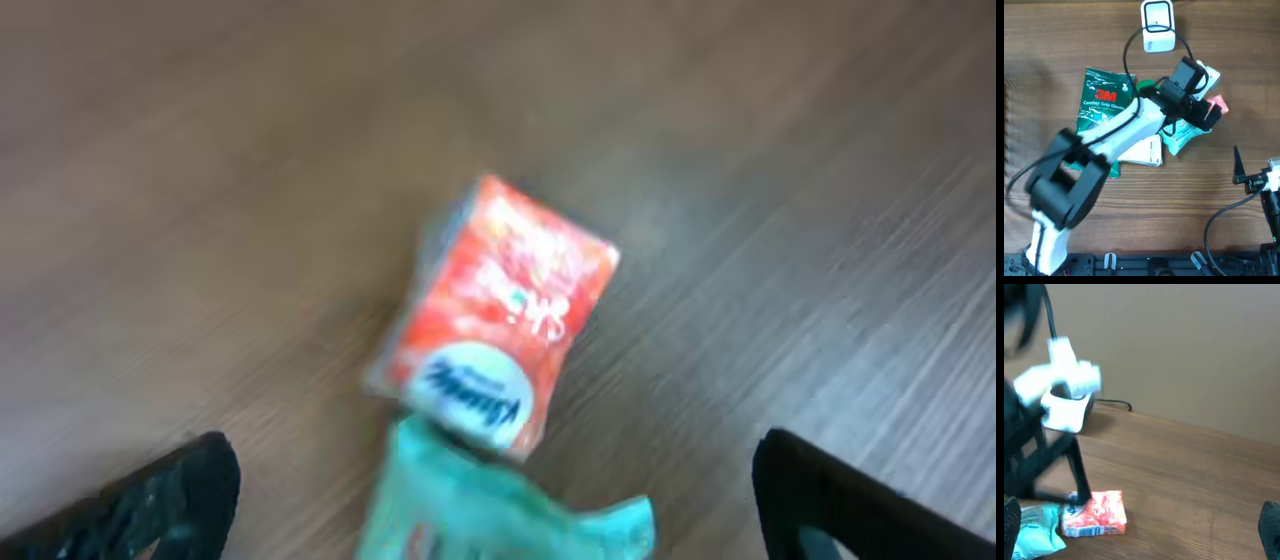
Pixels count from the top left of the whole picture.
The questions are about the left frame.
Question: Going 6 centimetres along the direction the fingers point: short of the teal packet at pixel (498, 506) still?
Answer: no

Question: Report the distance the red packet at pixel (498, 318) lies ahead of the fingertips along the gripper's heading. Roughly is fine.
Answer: 0.05 metres

